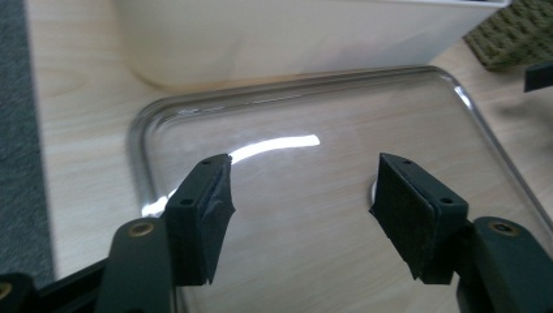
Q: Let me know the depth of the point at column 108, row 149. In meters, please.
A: 0.15 m
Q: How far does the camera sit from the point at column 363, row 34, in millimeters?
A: 188 mm
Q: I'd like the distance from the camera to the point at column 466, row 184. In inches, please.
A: 9 in
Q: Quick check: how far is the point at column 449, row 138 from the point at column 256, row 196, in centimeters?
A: 19 cm
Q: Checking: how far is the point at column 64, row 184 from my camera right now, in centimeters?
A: 14 cm
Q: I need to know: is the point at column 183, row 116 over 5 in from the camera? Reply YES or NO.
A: YES
